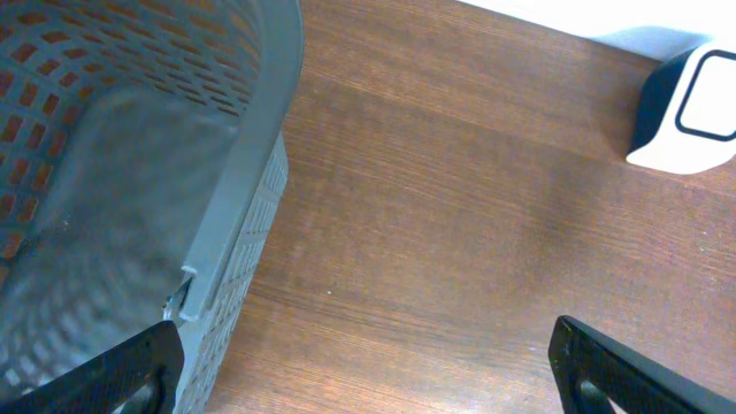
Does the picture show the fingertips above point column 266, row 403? Yes
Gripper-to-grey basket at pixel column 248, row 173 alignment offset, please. Left by 5.0 cm, up by 1.6 cm
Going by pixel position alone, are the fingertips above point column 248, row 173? No
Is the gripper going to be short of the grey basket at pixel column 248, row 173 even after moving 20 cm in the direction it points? No
